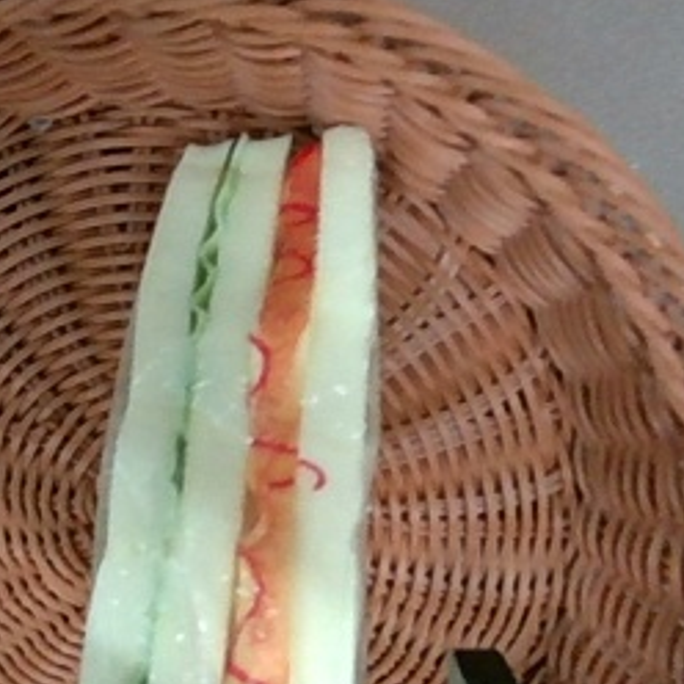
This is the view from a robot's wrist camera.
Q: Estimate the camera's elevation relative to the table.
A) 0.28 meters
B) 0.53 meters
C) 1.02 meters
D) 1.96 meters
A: A) 0.28 meters
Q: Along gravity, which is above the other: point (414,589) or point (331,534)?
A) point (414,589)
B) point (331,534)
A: B) point (331,534)
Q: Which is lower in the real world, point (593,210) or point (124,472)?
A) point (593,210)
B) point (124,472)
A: A) point (593,210)
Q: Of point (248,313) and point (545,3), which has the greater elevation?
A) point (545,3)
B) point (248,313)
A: B) point (248,313)
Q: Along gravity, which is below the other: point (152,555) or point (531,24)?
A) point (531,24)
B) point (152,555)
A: A) point (531,24)
